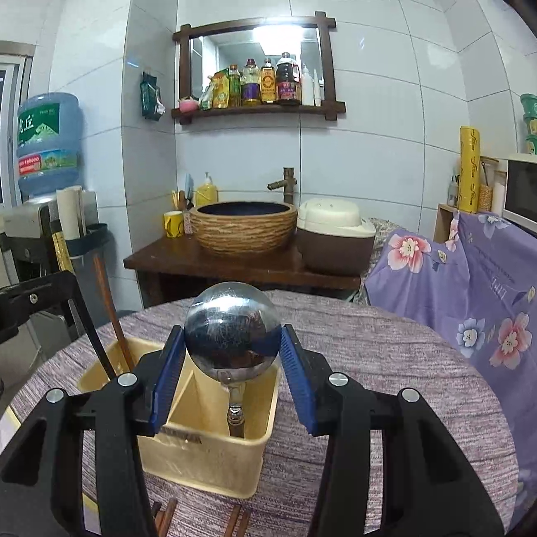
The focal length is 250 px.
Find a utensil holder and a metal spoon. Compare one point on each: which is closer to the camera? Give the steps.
Utensil holder: pixel (207, 459), depth ≈ 14.1 cm
Metal spoon: pixel (232, 337), depth ≈ 11.1 cm
Comparison: 11.1 < 14.1
Closer to the camera: metal spoon
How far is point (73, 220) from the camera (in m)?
0.689
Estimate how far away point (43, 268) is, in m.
0.719
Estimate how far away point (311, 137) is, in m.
0.950
